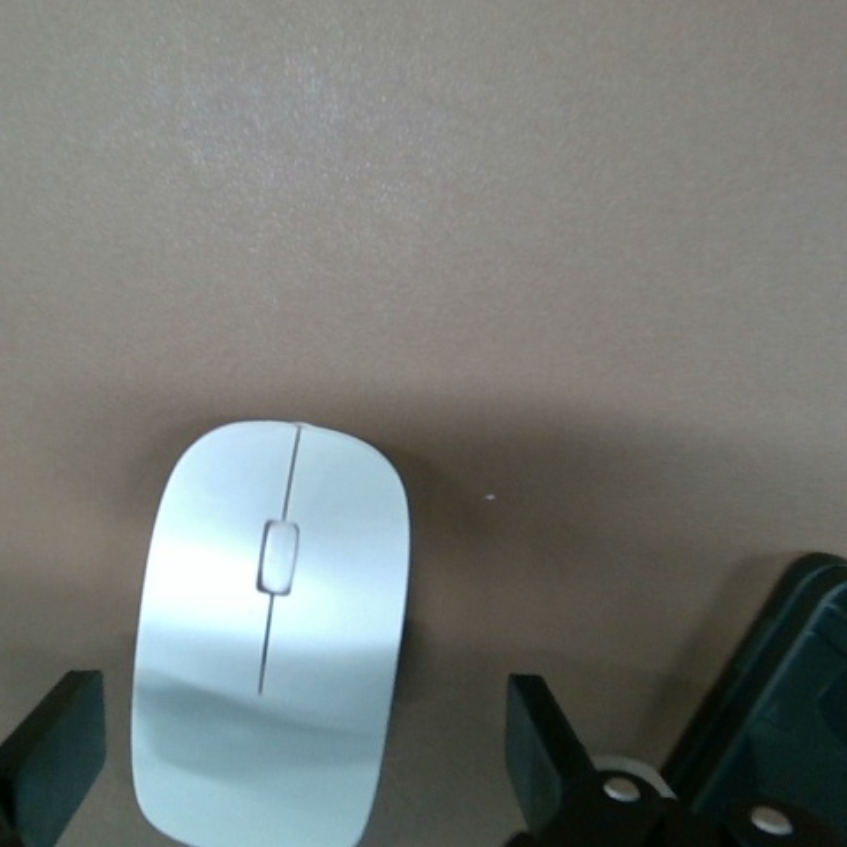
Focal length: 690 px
lateral delta fingertips to the mouse @ column 270, row 629
I need it in centimetres.
=> left 0.7 centimeters
In the wrist cam, what up/down offset separates the end effector's pointing axis from the mouse @ column 270, row 629?
A. up 2.1 centimeters
B. down 2.1 centimeters
=> A. up 2.1 centimeters
